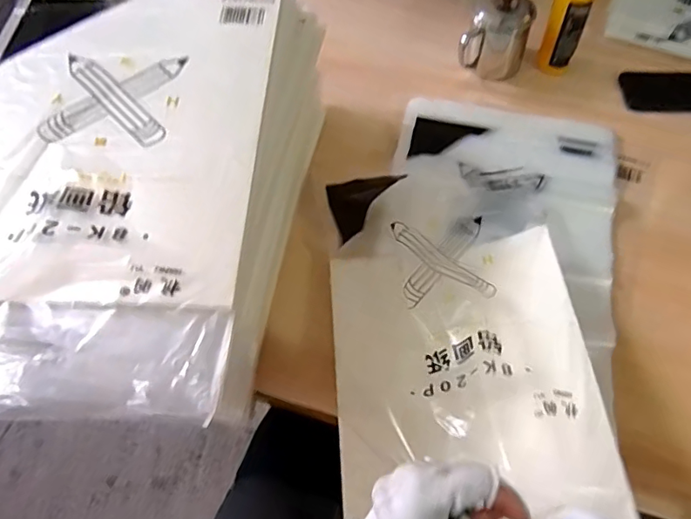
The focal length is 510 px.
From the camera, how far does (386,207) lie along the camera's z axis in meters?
0.60

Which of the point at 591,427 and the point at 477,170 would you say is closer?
the point at 591,427

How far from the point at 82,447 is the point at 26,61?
105.4 cm

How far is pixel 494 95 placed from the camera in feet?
2.46

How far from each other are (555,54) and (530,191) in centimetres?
23.6

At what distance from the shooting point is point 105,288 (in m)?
0.42

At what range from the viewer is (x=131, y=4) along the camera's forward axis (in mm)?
563

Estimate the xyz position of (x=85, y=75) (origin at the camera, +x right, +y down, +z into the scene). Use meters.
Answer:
(-0.239, -0.171, 0.532)

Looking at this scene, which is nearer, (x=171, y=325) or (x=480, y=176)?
(x=171, y=325)

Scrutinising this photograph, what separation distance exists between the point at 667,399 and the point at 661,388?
1.3 cm

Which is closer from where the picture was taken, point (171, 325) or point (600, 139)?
point (171, 325)

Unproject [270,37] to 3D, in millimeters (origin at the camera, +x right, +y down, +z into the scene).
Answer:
(-71, -223, 548)

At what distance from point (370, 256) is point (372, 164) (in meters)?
0.23

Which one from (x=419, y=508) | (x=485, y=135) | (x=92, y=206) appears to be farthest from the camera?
(x=485, y=135)

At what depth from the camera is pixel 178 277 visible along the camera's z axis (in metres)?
0.42

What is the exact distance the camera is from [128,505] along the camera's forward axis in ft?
4.08

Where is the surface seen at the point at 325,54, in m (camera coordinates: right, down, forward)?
(-0.022, -0.284, 0.742)

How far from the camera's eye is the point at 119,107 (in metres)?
0.52

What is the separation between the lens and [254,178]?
1.561 ft

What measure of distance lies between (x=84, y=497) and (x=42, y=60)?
108.6 cm

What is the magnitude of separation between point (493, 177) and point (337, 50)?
0.30 metres

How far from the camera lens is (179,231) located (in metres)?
0.44

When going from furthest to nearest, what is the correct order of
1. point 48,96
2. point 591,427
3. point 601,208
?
1. point 601,208
2. point 48,96
3. point 591,427
